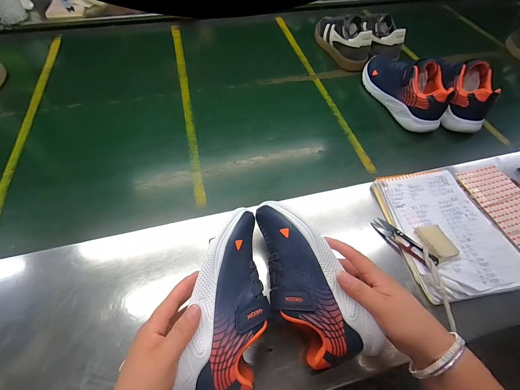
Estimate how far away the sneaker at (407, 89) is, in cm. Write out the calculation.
Edge pixels: (364, 88), (453, 88)
Actual span across the view: about 21.2 cm
Span in pixels = 453 - 364 = 89 px
Focal length: about 250 px
Depth = focal length * actual span / span in pixels = 250 * 21.2 / 89 = 59.6 cm
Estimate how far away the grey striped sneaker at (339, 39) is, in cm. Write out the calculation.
Edge pixels: (314, 36), (371, 36)
Actual span across the view: about 16.8 cm
Span in pixels = 371 - 314 = 57 px
Depth = focal length * actual span / span in pixels = 250 * 16.8 / 57 = 73.7 cm
